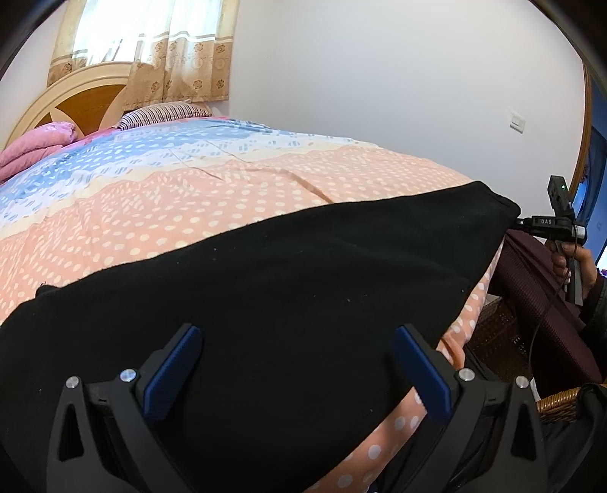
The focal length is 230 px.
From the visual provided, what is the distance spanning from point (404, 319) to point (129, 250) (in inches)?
8.29

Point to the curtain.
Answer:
[151,49]

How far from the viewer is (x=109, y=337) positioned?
0.283 feet

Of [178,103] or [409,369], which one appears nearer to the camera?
[409,369]

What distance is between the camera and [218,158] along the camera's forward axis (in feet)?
1.31

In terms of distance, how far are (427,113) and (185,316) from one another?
55.45 inches

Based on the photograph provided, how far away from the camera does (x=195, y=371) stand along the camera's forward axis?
0.302ft

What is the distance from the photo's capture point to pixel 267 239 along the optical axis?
0.16 metres

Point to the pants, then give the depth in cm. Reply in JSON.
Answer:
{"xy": [285, 280], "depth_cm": 13.7}

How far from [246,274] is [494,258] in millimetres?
316

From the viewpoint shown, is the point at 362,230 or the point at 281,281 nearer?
the point at 281,281

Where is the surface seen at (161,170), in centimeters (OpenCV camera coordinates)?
(-22.9, -15.2, 32.9)

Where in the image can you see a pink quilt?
[36, 142]

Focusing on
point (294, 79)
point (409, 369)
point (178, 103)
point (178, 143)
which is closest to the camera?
point (409, 369)

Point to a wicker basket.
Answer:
[561,406]

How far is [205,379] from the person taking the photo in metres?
0.09

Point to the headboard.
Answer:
[81, 99]

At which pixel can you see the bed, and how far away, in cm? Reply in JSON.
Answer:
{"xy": [189, 197], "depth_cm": 23.5}

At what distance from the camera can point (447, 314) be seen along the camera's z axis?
0.15 meters

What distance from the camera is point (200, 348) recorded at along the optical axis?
100 mm

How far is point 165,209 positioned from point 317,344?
0.649ft

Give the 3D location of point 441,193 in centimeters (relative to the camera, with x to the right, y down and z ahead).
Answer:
(20.2, -9.2, 26.9)

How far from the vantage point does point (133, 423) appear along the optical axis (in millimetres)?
40
